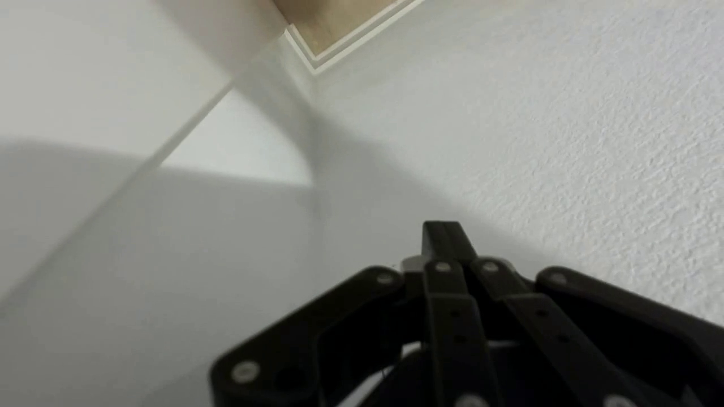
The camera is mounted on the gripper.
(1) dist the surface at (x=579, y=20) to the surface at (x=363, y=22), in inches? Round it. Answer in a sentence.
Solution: The 3D distance between the surface at (x=579, y=20) and the surface at (x=363, y=22) comes to 35 in.
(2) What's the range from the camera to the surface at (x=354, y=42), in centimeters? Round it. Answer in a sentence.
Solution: Measured from the camera, the surface at (x=354, y=42) is 110 cm away.
